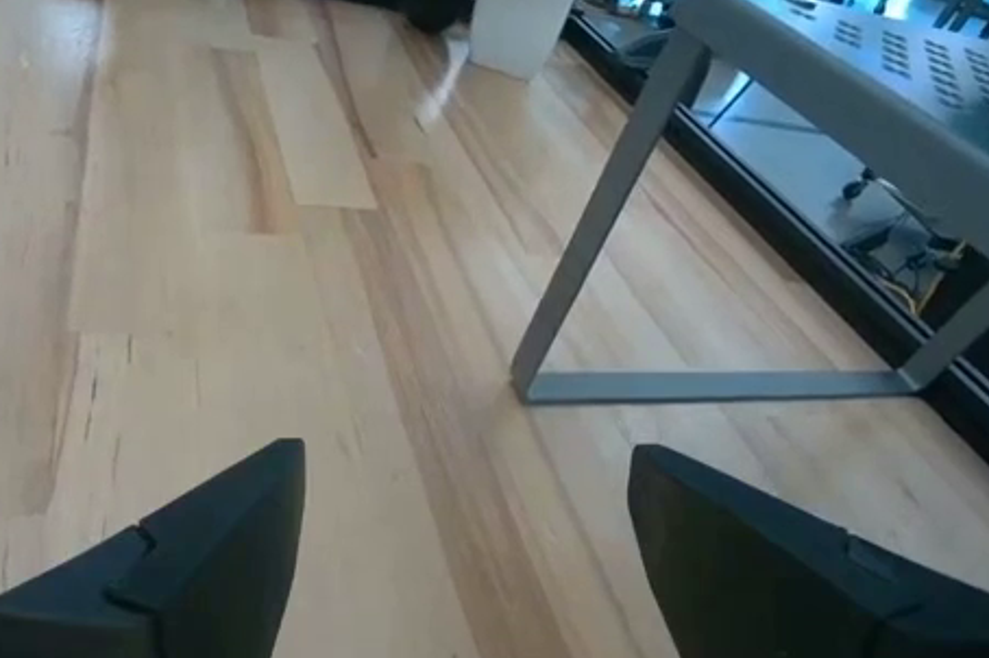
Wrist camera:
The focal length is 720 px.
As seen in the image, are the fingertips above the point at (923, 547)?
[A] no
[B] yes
B
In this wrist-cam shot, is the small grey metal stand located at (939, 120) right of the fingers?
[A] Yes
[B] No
A
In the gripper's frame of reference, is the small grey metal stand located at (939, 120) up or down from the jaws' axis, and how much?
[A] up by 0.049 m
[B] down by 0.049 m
A
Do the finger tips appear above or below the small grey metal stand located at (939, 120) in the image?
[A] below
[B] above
A
